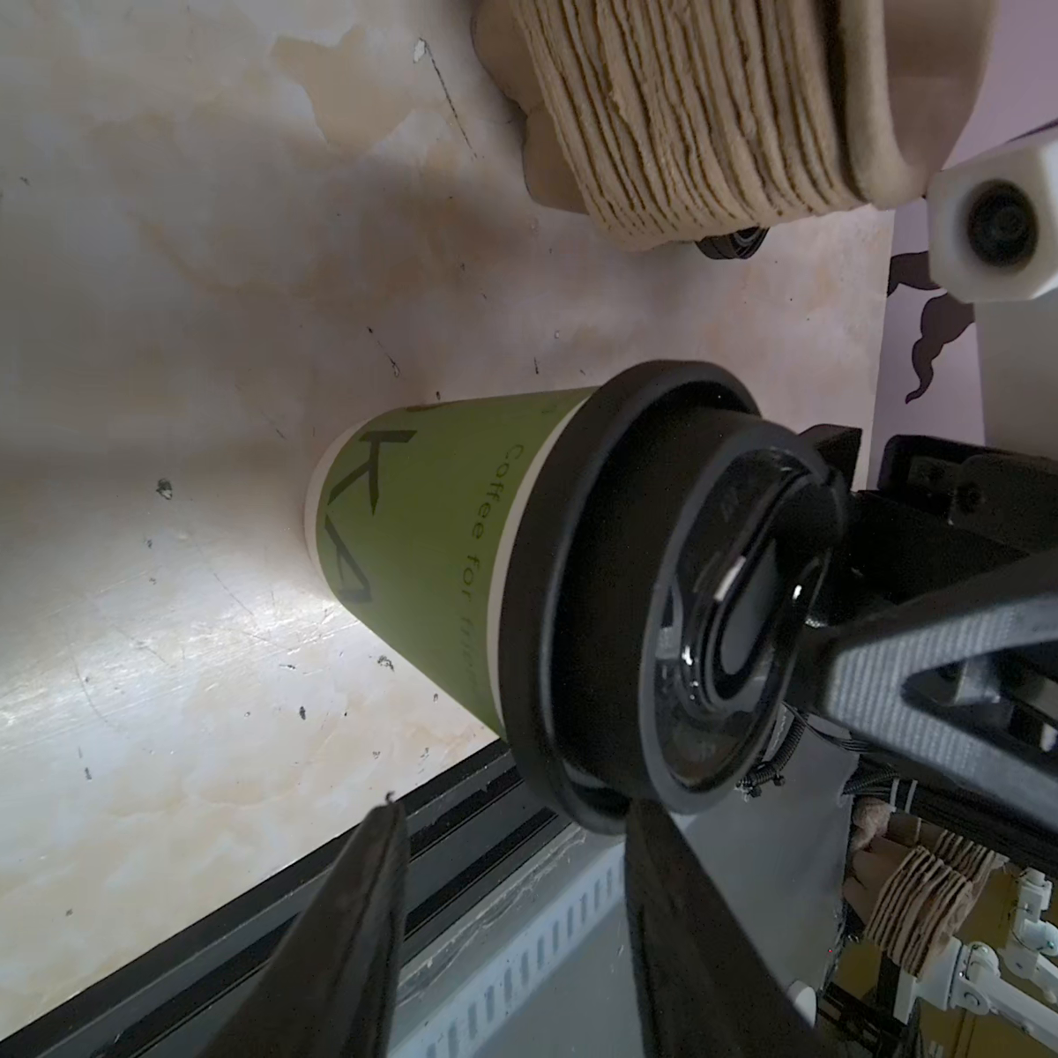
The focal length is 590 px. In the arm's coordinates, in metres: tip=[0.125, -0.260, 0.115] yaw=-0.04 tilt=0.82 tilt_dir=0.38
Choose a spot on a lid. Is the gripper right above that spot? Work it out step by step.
Lid: at (609, 586)
Where the gripper would land: (241, 651)
Error right in the image ~ 0.013 m
Error up in the image ~ 0.039 m
Image right, in the arm's axes = (cos(yaw), sin(yaw)) = (cos(-0.04), sin(-0.04)) = (0.999, -0.040)
Image up, in the arm's axes = (-sin(yaw), cos(yaw)) = (0.040, 0.999)
Move = error right * image right + error up * image up = 0.013 * (0.999, -0.040) + 0.039 * (0.040, 0.999) = (0.015, 0.038) m
Target = tip + move = (0.125, -0.260) + (0.015, 0.038) = (0.140, -0.222) m
Length of the move = sqrt(0.015**2 + 0.038**2) = 0.041 m
Lined up (within 0.02 m)? 0.041 >= 0.02, so no
